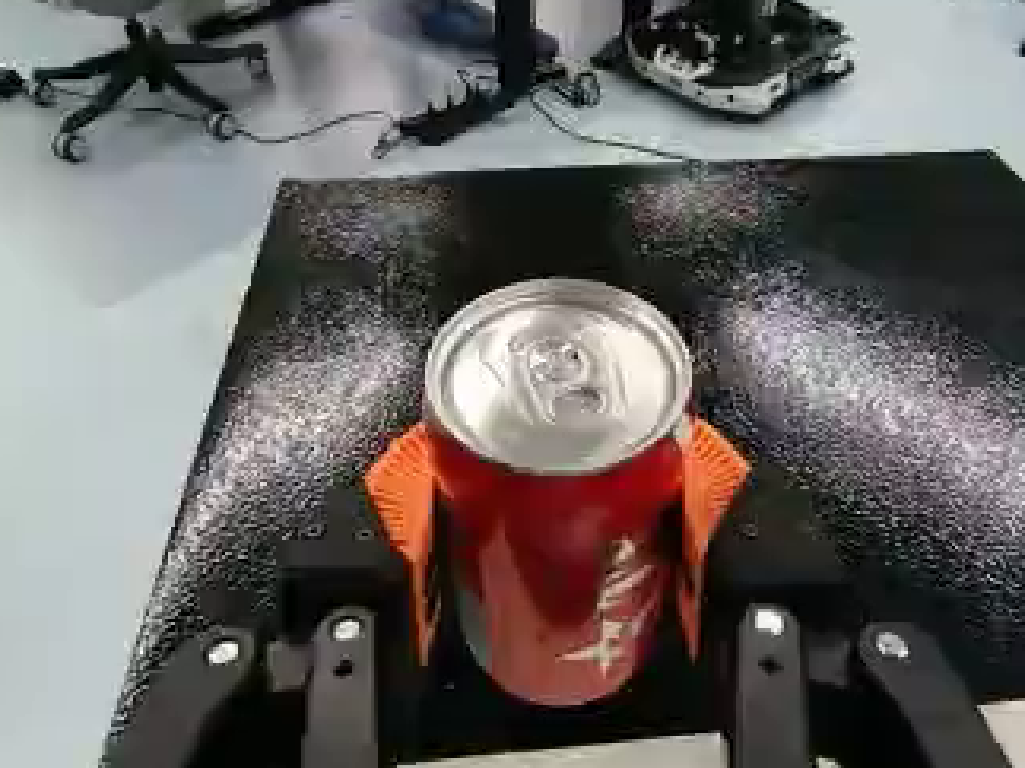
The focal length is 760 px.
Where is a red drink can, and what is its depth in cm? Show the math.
Position in the image: (563, 556)
Opposite edges: (442, 491), (680, 491)
Span in the image = 680 - 442 = 238 px
Physical span ≈ 4.9 cm
Depth = focal length × physical span / span in the image = 760 × 4.9 / 238 = 15.6 cm
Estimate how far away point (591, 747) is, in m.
0.231
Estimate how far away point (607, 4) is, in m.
2.910
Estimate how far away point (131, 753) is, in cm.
10.5
